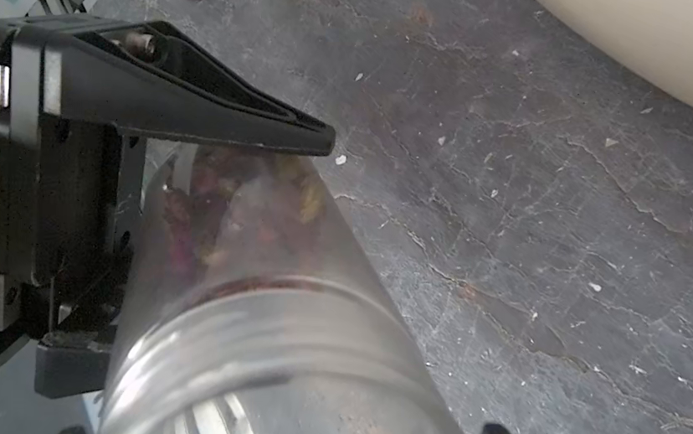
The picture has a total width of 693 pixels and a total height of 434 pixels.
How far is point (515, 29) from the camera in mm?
367

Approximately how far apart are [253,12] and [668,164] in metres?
0.32

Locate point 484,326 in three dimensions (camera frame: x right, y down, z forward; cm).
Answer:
(7.7, 5.6, 34.3)

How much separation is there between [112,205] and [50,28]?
0.233 ft

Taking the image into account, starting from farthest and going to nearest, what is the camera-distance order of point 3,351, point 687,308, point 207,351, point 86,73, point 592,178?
1. point 592,178
2. point 687,308
3. point 3,351
4. point 86,73
5. point 207,351

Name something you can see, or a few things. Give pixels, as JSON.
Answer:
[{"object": "reddish dried flower tea", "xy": [227, 208]}]

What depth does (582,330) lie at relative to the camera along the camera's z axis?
32.3 centimetres

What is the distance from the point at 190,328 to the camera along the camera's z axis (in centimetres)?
9.0

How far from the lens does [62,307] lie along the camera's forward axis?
181mm

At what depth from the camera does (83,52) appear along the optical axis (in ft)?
0.45

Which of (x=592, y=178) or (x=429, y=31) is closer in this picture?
(x=592, y=178)

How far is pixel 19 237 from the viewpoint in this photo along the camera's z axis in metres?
0.15

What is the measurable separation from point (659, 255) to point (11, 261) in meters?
0.30

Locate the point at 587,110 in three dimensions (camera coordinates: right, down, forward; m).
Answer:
(0.138, -0.060, 0.341)

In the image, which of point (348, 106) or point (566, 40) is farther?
point (348, 106)

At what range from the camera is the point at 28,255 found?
0.513 feet

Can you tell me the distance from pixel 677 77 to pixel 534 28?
0.10 m

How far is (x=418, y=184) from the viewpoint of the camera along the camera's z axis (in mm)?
374
